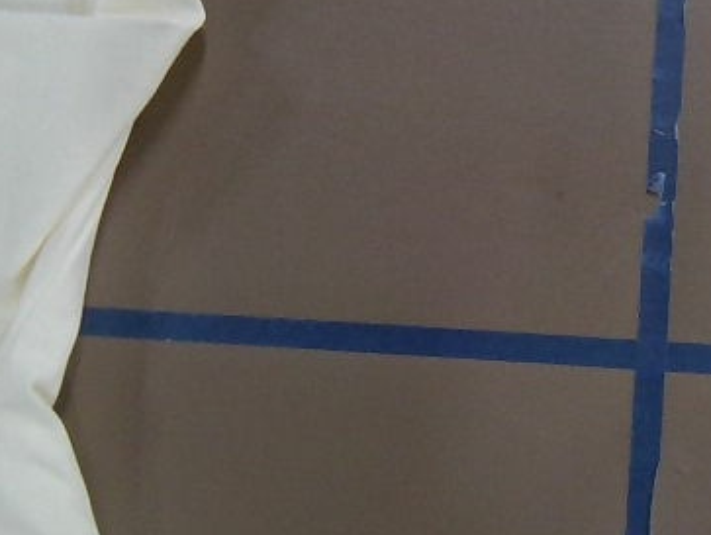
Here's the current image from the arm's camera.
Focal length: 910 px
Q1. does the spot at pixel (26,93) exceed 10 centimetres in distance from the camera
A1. yes

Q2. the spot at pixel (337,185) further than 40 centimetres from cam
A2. no

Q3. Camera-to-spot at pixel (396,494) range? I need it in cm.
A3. 30.9 centimetres

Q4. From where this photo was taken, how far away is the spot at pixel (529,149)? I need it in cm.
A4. 30.1 centimetres

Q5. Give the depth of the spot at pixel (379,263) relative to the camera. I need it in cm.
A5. 30.9 centimetres

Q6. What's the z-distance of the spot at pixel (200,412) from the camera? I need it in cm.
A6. 31.8 centimetres

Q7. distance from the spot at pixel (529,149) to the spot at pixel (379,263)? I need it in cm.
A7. 6.4 centimetres

